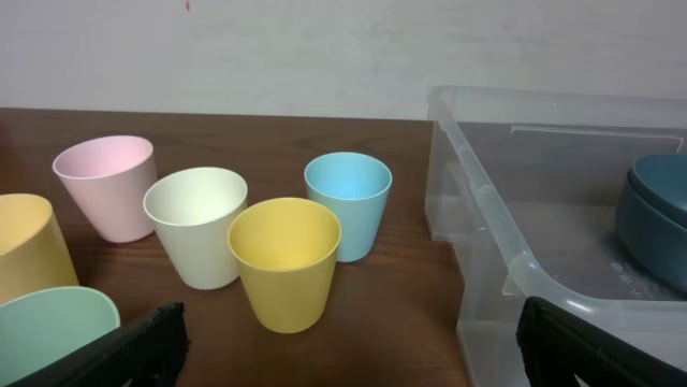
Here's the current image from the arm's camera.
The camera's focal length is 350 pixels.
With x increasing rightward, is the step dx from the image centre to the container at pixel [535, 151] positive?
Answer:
Yes
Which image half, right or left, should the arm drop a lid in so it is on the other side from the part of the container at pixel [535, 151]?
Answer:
Left
